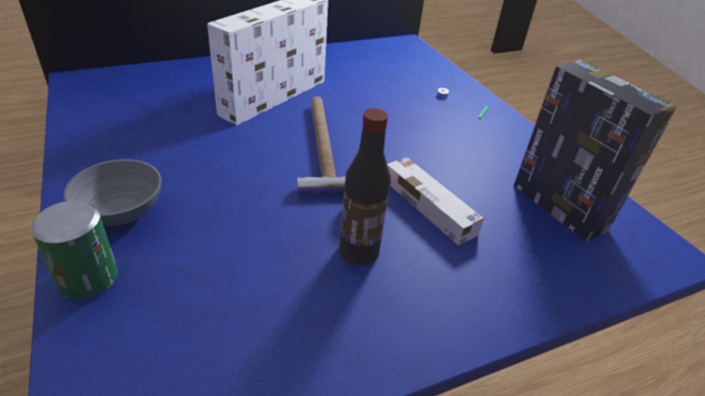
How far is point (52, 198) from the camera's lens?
771 mm

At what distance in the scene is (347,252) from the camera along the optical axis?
2.309 ft

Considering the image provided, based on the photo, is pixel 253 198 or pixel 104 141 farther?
pixel 104 141

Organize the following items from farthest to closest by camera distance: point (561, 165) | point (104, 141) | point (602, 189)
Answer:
point (104, 141)
point (561, 165)
point (602, 189)

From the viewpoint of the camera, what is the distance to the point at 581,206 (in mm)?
778

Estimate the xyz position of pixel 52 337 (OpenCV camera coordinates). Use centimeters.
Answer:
(-35.7, 16.7, 58.3)

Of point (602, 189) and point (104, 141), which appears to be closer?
point (602, 189)

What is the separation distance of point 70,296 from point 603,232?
0.79 meters

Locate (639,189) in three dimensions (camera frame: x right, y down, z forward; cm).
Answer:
(143.8, -4.4, 251.6)

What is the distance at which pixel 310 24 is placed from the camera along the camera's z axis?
1.02 m

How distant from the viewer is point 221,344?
595 mm

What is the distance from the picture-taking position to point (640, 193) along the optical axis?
248.8 cm

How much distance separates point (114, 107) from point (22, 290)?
3.751ft

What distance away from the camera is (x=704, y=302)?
1.96 meters

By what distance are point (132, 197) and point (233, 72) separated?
29.3 centimetres

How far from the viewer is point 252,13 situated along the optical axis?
93.2 centimetres

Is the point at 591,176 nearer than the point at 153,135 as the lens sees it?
Yes

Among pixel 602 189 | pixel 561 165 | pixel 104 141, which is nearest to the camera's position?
pixel 602 189

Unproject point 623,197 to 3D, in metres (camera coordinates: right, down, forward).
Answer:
(0.409, -0.001, 0.759)

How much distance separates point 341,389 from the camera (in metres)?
0.56

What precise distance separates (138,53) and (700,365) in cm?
201.1

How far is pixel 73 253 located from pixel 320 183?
37.6 cm

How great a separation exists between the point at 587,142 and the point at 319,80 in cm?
60.8
